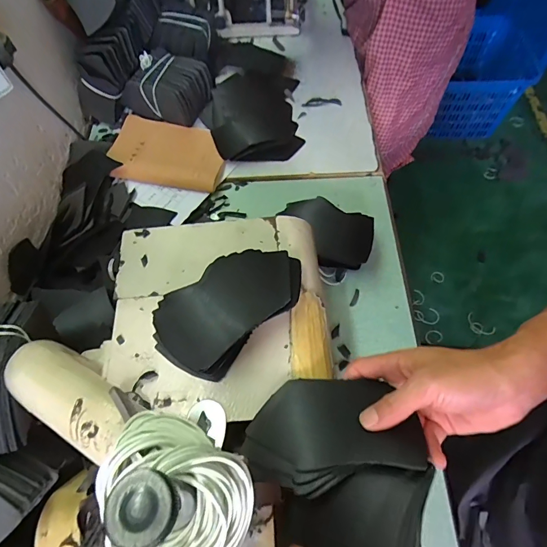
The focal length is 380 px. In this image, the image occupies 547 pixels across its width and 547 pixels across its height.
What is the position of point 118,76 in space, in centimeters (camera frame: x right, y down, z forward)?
(-28.1, -35.6, 68.2)

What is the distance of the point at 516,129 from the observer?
6.643 ft

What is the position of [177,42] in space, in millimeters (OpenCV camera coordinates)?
(-203, -487, 797)

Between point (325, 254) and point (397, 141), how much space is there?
1.887 feet

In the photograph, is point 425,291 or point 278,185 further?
point 425,291

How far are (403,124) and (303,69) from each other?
0.28 metres

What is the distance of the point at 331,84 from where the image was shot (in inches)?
31.52

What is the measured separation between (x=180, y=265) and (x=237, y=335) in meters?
0.12

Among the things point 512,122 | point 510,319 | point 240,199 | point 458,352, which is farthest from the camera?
point 512,122

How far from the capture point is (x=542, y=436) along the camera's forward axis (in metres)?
0.40

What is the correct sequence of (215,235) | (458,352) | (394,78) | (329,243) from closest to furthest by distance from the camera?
(458,352) < (215,235) < (329,243) < (394,78)

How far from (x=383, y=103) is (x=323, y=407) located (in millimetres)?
774

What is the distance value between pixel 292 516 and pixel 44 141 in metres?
0.65

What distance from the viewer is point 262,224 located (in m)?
0.44

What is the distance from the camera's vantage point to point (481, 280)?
1501 millimetres

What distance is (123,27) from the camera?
677 mm

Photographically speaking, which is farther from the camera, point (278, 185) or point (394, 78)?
point (394, 78)

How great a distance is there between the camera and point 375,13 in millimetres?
833

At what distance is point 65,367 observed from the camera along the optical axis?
258 mm

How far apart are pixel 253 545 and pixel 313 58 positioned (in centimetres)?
92.5

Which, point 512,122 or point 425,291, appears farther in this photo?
point 512,122

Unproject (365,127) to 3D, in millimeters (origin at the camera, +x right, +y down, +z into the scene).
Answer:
(176, -278, 721)

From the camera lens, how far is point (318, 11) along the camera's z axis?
114.1 centimetres
